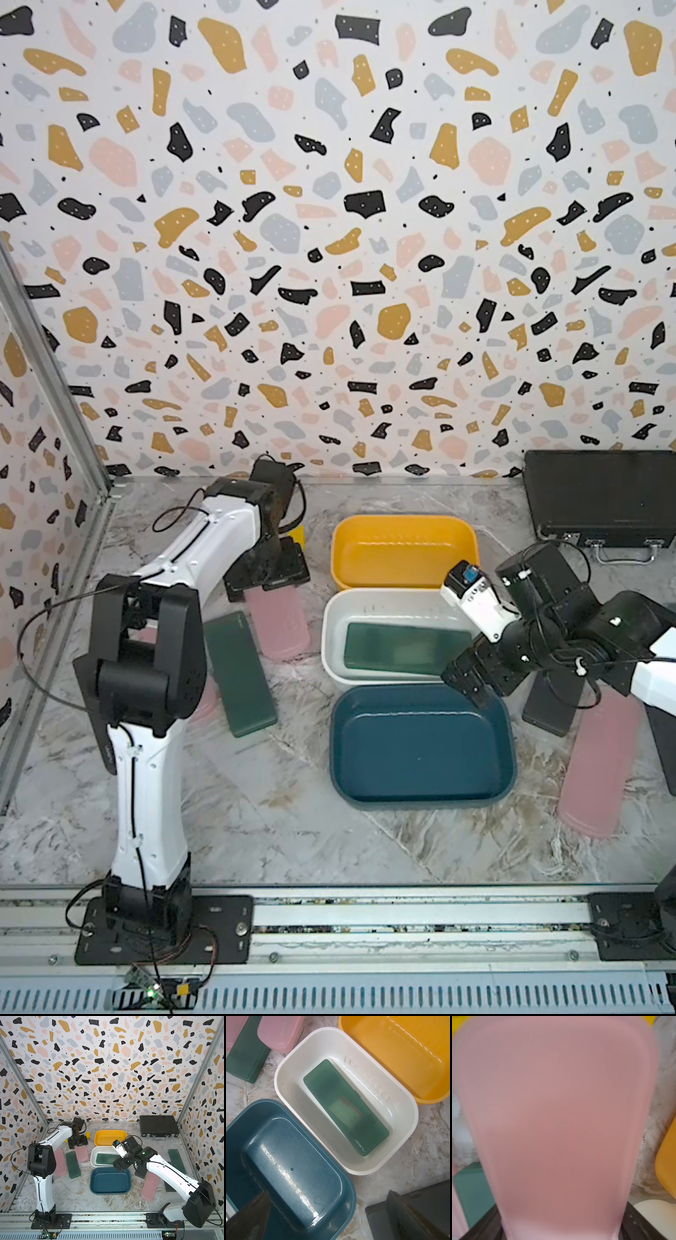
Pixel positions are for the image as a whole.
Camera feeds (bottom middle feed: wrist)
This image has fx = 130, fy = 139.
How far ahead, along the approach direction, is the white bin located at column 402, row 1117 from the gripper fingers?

15.1 centimetres.

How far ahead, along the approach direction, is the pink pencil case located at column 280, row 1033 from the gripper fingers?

25.2 centimetres.

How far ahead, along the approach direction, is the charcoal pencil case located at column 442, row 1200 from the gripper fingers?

8.4 centimetres.

